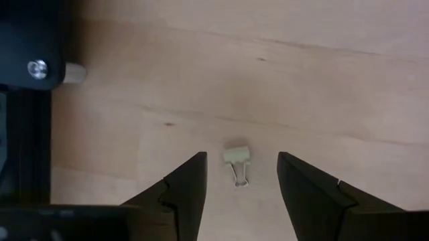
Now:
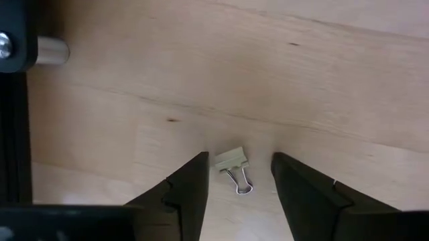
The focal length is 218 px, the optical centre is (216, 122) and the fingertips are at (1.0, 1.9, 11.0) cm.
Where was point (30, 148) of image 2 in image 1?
[51, 155]
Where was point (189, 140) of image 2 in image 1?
[185, 141]
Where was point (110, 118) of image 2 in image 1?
[118, 125]
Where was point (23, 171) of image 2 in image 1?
[45, 173]
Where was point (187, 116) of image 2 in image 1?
[182, 120]
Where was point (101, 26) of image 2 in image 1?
[112, 53]
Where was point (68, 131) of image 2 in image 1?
[83, 138]
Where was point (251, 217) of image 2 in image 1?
[249, 207]
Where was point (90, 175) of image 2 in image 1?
[98, 175]
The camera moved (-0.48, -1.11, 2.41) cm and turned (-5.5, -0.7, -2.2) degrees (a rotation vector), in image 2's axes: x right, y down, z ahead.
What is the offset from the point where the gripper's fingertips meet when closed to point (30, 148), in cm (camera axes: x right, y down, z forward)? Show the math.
Match in image 1: (51, 155)
Lens distortion: small
Corrected for the turn = (51, 155) rotated by (5.5, 0.7, 2.2) degrees = (56, 127)
Disparity in x = 56 - 30 = 26 px
Pixels from centre = 56 - 216 = -160 px
Depth = (focal length · move right - pixels from centre · move ahead) / disparity = (218 · (-0.48) - (-160) · 2.41) / 26 = (-104.64 - (-385.6)) / 26 = 280.96 / 26 = 10.8 cm
Right of the camera ≈ -9.4 cm
Down from the camera ≈ 1.3 cm
Offset = (right, down, depth) - fingertips = (-9.4, 1.3, 10.8) - (1.0, 1.9, 11.0) = (-10.4, -0.6, -0.2) cm
Between the fingers? no
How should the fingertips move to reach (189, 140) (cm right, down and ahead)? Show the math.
Match in image 1: (185, 141)
Lens distortion: small
Corrected for the turn = (185, 141) rotated by (5.5, 0.7, 2.2) degrees = (188, 119)
Disparity in y = 119 - 140 = -21 px
Pixels from centre = 119 - 122 = -3 px
Depth = (focal length · move down - pixels from centre · move ahead) / disparity = (218 · (-1.11) - (-3) · 2.41) / (-21) = (-241.98 - (-7.23)) / (-21) = -234.75 / (-21) = 11.2 cm
Right of the camera = (x - centre x) · depth / focal length = (189 - 216) · 11.2 / 218 = -1.4 cm
Down from the camera = (y - centre y) · depth / focal length = (140 - 122) · 11.2 / 218 = 0.9 cm
Offset = (right, down, depth) - fingertips = (-1.4, 0.9, 11.2) - (1.0, 1.9, 11.0) = (-2.4, -1.0, 0.2) cm
Between the fingers? maybe
